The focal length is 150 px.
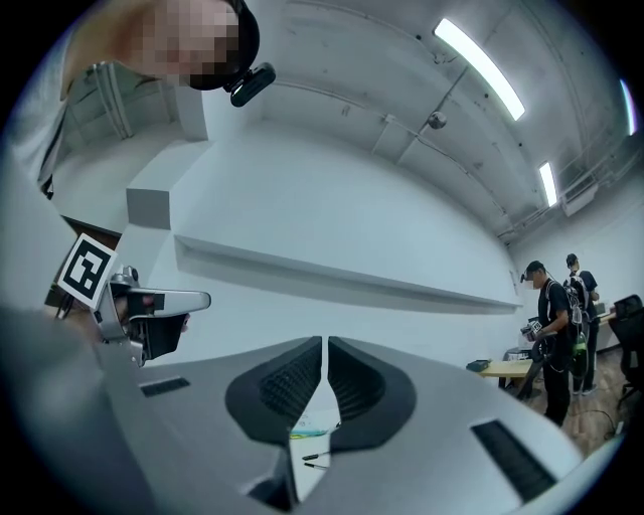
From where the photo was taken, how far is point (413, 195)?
141.3 cm

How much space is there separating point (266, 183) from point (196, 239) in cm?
55.0

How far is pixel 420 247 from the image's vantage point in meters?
1.09

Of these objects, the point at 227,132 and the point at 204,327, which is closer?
the point at 204,327

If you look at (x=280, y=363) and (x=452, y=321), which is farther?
(x=452, y=321)

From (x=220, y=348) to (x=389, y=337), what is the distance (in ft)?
3.26

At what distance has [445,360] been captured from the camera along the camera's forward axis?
0.94 metres

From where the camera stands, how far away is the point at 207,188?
76.4 centimetres

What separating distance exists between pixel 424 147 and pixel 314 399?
2530 mm

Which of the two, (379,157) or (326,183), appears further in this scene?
(379,157)

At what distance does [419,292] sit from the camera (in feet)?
3.52

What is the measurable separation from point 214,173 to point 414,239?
5.066ft

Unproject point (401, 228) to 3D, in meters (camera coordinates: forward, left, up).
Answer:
(1.107, -0.604, 0.249)

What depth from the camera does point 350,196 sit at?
107.7 centimetres

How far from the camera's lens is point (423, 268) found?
1007 millimetres

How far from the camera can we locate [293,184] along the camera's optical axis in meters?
0.96

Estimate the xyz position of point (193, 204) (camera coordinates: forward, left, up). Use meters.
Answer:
(0.697, 0.768, 0.327)
